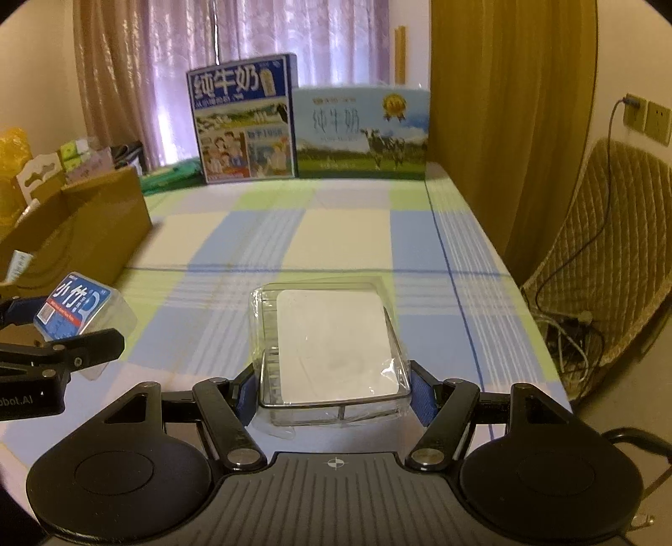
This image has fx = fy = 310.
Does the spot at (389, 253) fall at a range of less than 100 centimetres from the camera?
Yes.
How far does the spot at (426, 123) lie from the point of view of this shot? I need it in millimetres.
545 millimetres.
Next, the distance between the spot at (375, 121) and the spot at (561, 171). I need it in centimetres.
59.9 centimetres.
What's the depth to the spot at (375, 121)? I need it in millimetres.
555 millimetres.
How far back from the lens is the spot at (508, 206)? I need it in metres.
0.787 metres.
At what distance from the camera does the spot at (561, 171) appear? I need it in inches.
27.3 inches.
